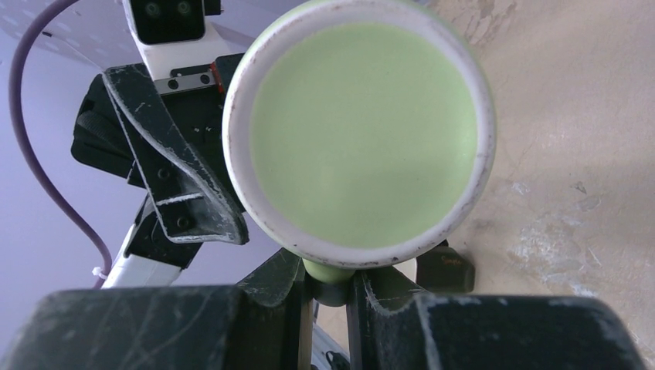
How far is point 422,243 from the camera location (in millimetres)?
72

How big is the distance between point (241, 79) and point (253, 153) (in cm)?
1.5

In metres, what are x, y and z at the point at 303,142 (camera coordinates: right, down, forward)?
(-0.006, -0.010, 0.071)

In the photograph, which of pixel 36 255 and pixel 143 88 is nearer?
pixel 143 88

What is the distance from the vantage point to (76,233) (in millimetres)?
657

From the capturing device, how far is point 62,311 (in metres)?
0.032

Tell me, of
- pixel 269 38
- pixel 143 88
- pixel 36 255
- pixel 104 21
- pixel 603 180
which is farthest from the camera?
pixel 36 255

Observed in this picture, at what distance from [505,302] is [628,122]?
393 mm

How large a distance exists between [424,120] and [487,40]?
1.666ft

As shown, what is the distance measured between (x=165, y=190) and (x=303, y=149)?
0.147m

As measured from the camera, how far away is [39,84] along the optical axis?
0.624 meters

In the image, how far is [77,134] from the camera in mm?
247

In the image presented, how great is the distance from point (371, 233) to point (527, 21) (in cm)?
49.0

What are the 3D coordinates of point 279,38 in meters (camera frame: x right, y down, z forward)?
(-0.011, -0.030, 0.066)

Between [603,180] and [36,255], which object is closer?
[603,180]

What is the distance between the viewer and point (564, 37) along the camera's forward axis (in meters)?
0.384

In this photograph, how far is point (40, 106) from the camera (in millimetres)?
628

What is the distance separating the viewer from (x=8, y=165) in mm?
606

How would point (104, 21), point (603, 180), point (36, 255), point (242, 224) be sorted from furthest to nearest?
point (36, 255) → point (104, 21) → point (603, 180) → point (242, 224)

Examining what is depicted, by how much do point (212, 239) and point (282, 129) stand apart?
11.5cm

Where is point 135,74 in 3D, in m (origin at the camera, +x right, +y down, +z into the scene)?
(-0.107, -0.062, 0.179)

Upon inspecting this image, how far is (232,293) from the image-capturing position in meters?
0.034

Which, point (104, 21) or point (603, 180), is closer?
point (603, 180)
